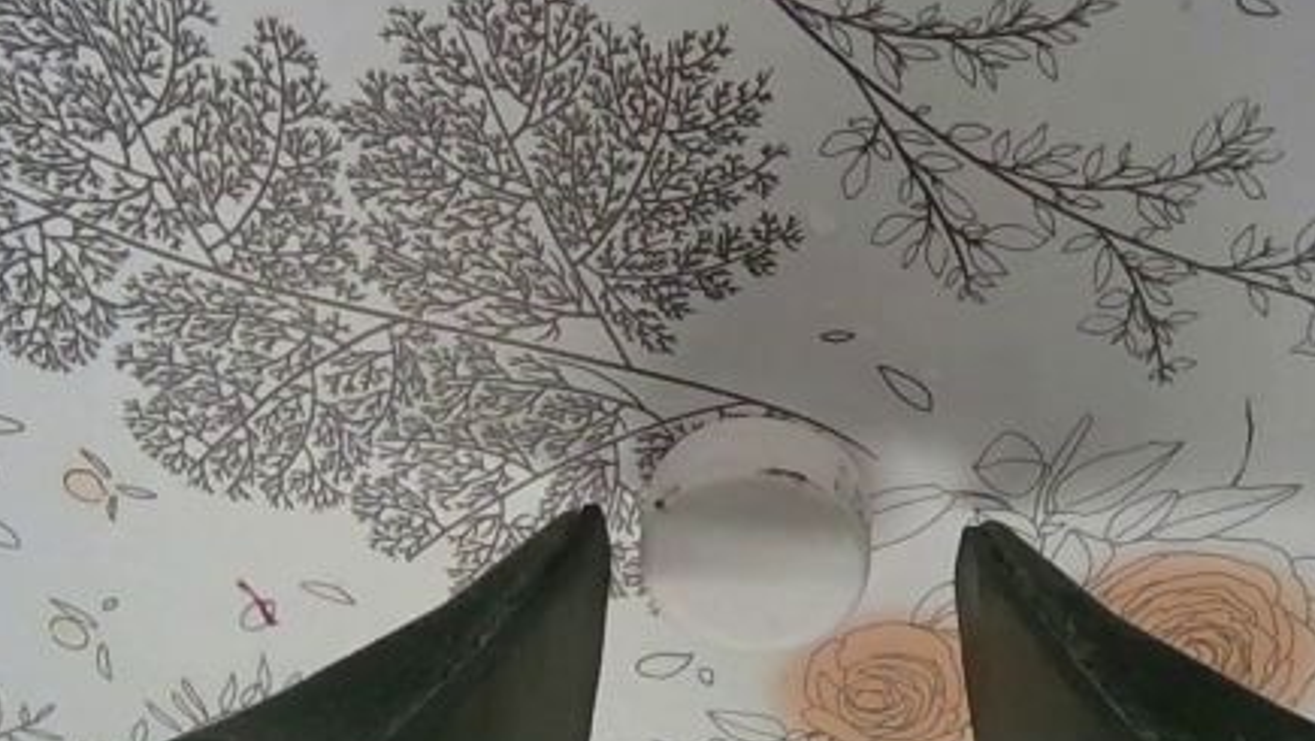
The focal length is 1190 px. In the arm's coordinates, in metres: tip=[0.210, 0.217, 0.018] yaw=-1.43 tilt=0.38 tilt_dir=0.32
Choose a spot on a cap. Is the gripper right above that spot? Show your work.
Cap: pixel (757, 530)
Going straight down, the gripper lands at: (778, 541)
Gap right in the image ≈ -0.002 m
Gap up in the image ≈ 0.008 m
Image right, in the arm's axes = (cos(yaw), sin(yaw)) = (cos(-1.43), sin(-1.43)) = (0.140, -0.990)
Image up, in the arm's axes = (-sin(yaw), cos(yaw)) = (0.990, 0.140)
Move = gap right × image right + gap up × image up = -0.002 × (0.140, -0.990) + 0.008 × (0.990, 0.140) = (0.008, 0.003) m
New position = tip + move = (0.210, 0.217) + (0.008, 0.003) = (0.218, 0.220) m
Length of the move = √(0.008² + 0.003²) = 0.009 m
Lined up (within 0.02 m)? 0.009 < 0.02, so yes
